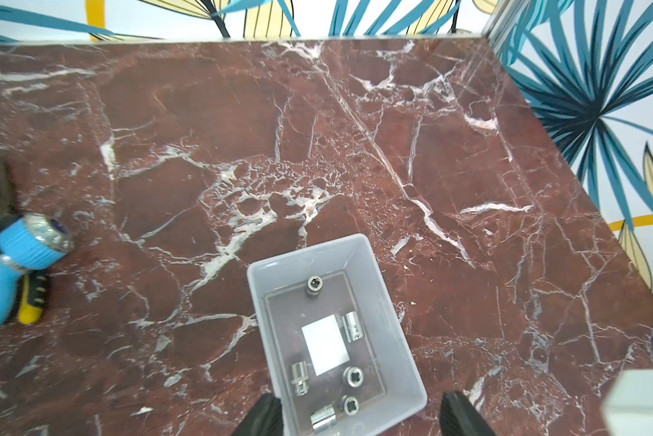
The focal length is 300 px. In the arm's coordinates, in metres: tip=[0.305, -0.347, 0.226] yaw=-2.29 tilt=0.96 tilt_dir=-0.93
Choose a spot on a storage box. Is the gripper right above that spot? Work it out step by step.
Storage box: pixel (385, 320)
Going straight down, the gripper lands at: (294, 398)
Gap right in the picture ~ 0.072 m
Gap up in the picture ~ 0.059 m
Picture right, in the arm's axes = (cos(yaw), sin(yaw)) = (cos(-2.29), sin(-2.29)) = (-0.659, -0.752)
Picture up, in the arm's axes = (-sin(yaw), cos(yaw)) = (0.752, -0.659)
Move = gap right * picture right + gap up * picture up = 0.072 * (-0.659, -0.752) + 0.059 * (0.752, -0.659) = (-0.003, -0.093) m
Target = tip + move = (0.305, -0.347) + (-0.003, -0.093) = (0.302, -0.440) m
Length of the move = sqrt((-0.003)**2 + (-0.093)**2) = 0.093 m
Lined up (within 0.02 m)? 0.093 >= 0.02, so no
